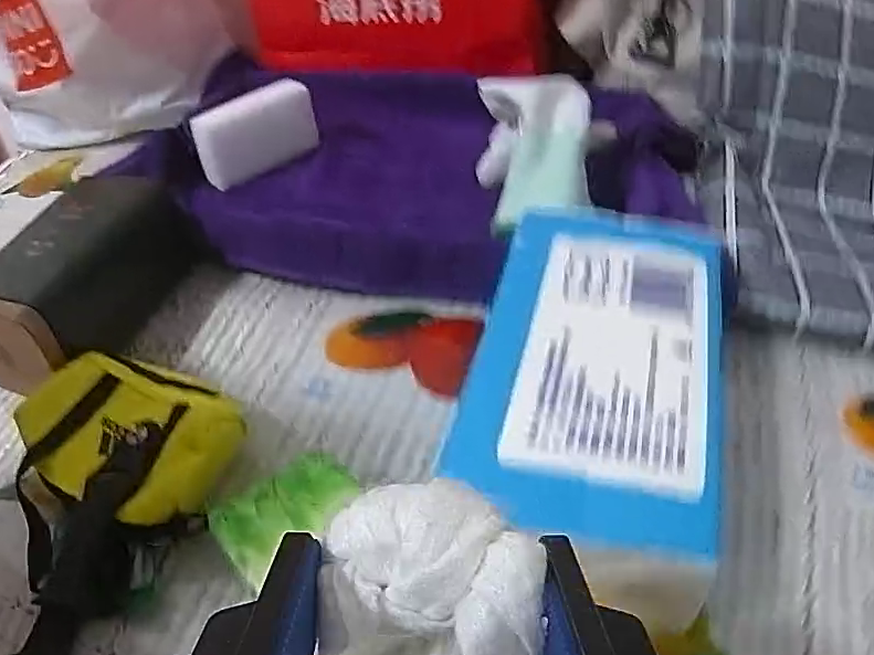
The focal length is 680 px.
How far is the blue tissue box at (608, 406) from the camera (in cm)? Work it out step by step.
Physical span: about 8.7 cm
Endpoints: (474, 360), (722, 445)
Apparent span = sqrt((722 - 474)^2 + (445 - 360)^2) = 262 px
Distance from the camera = focal length * physical span / apparent span = 680 * 8.7 / 262 = 22.6 cm
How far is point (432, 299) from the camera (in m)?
0.343
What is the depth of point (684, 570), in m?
0.181
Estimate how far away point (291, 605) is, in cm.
9.5
